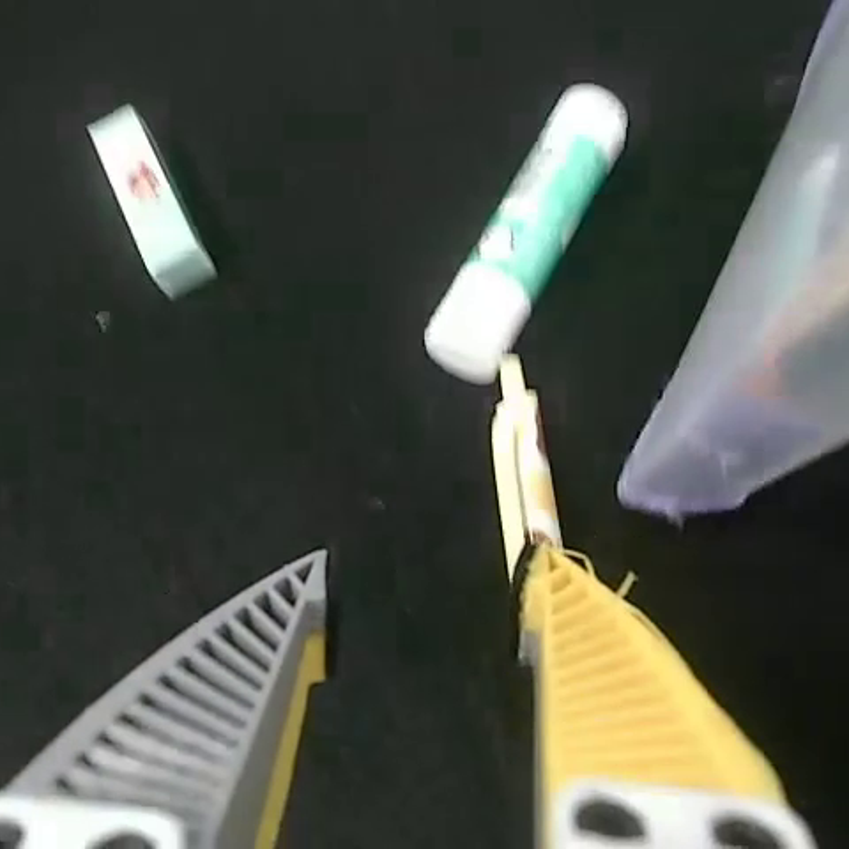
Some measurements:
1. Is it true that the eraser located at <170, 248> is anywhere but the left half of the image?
no
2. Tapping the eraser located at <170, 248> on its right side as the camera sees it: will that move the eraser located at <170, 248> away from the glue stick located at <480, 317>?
yes
